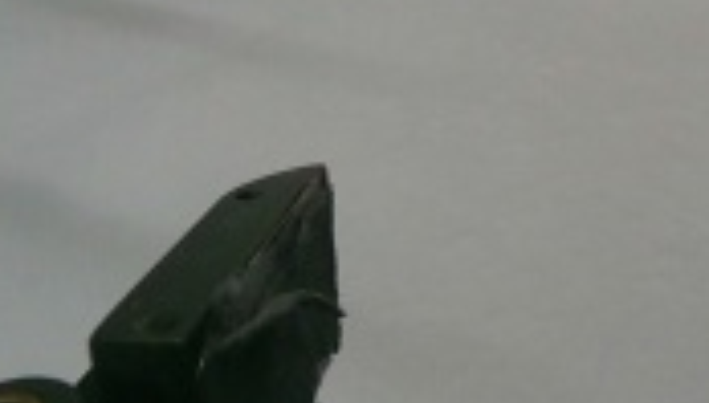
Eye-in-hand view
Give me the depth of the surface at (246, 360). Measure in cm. It's roughly 7.7 centimetres from the lens.
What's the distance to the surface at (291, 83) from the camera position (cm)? It's 22.9 centimetres away.
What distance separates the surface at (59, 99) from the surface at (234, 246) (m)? My estimate is 0.179 metres.
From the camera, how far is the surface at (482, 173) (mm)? It's roughly 201 millimetres from the lens.
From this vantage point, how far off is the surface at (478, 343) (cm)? Its depth is about 18.2 centimetres.
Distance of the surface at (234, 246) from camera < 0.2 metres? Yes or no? yes
